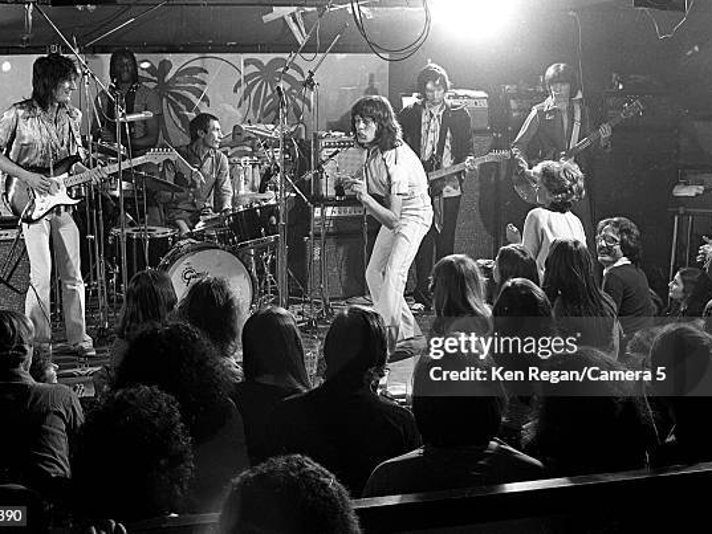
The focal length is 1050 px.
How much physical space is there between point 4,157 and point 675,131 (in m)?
6.17

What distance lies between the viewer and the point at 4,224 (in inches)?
305

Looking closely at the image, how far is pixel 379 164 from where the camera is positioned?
23.2 feet

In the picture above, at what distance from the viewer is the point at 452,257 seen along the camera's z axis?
5.28 m

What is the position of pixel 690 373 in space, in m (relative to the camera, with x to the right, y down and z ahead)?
(0.99, 0.32, 3.13)

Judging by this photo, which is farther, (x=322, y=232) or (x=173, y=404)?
(x=322, y=232)

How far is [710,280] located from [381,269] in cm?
214

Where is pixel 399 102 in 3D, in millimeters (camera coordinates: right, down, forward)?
(425, -1598, 10187)

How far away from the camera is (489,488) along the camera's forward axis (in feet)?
6.97

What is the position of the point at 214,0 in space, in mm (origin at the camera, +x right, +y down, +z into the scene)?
(-1275, -2395, 9396)

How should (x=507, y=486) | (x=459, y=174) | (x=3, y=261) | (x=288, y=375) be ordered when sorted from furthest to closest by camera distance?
(x=459, y=174) > (x=3, y=261) > (x=288, y=375) > (x=507, y=486)

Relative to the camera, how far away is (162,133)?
32.2 feet

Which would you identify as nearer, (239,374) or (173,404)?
(173,404)

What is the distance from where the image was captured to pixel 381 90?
34.1 ft

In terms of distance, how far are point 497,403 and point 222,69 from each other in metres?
7.62

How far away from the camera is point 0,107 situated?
368 inches

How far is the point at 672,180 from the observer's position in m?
9.82

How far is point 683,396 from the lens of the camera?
296 cm

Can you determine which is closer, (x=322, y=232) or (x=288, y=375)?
(x=288, y=375)

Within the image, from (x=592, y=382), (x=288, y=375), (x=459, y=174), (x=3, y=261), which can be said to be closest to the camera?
(x=592, y=382)

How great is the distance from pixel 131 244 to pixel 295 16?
8.67 feet

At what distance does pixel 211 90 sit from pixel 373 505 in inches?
327

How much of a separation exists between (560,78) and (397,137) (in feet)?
9.77
